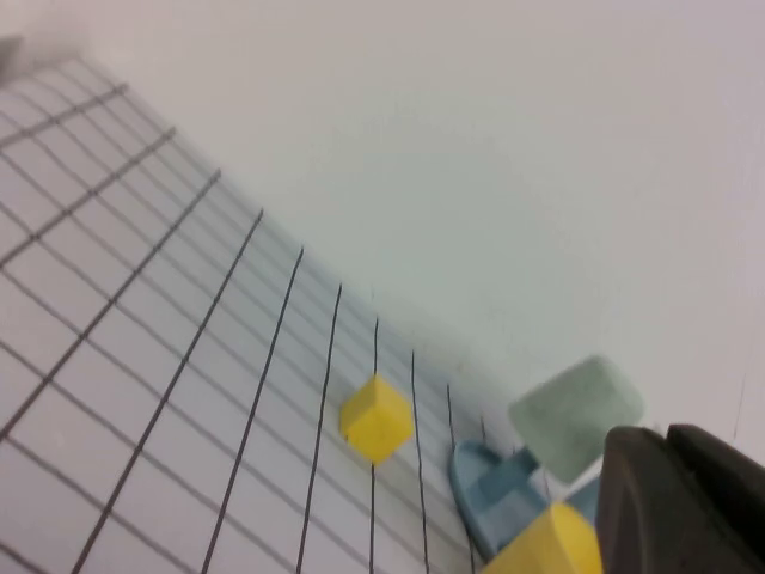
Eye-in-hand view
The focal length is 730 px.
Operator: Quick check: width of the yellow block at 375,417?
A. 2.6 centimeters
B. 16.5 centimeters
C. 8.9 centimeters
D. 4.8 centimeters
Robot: D. 4.8 centimeters
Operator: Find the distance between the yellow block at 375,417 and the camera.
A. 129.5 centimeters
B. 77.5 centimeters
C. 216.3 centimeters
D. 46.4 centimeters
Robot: D. 46.4 centimeters
